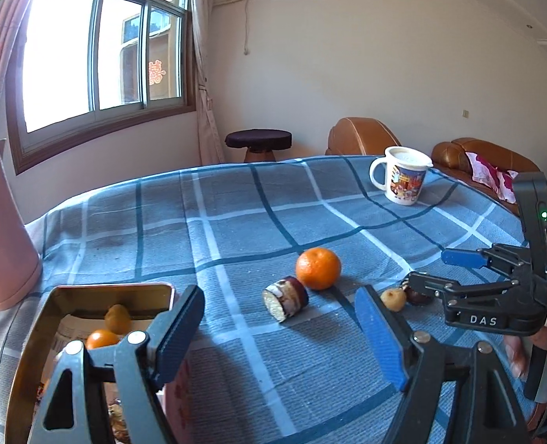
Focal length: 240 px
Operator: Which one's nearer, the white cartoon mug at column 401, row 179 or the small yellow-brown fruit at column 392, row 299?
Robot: small yellow-brown fruit
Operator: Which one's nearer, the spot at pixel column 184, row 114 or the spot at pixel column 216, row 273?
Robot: spot at pixel column 216, row 273
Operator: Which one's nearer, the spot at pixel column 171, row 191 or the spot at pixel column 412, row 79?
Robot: spot at pixel column 171, row 191
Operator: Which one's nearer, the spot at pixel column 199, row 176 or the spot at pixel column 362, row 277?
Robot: spot at pixel column 362, row 277
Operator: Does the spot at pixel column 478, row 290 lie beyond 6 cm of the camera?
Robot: Yes
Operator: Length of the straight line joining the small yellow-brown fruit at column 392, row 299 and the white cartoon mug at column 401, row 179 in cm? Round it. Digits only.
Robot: 29
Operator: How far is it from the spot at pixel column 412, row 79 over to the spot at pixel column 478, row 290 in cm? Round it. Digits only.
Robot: 267
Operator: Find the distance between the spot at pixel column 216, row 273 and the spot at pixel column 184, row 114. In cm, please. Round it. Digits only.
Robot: 210
